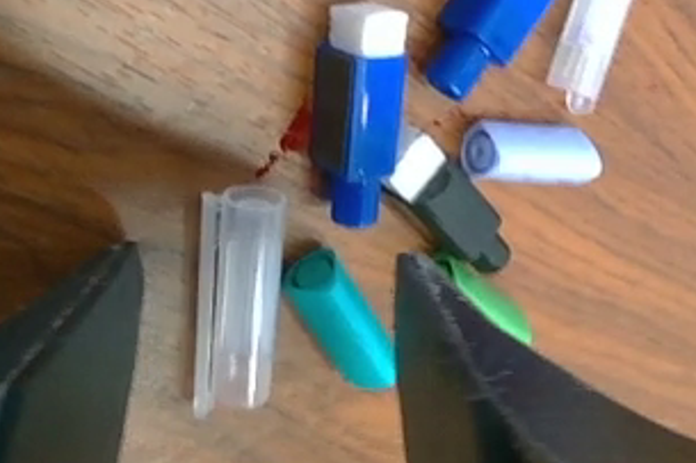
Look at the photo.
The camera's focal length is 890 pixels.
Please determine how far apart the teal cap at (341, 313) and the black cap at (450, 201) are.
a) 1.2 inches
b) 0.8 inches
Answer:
a
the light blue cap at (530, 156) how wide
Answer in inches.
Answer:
0.5 inches.
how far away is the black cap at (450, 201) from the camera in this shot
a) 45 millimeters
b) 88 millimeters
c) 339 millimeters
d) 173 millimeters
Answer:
d
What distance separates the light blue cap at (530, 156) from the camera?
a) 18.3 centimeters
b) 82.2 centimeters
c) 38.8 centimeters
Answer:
a
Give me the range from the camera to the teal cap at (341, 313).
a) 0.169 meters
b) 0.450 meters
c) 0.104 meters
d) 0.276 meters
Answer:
a
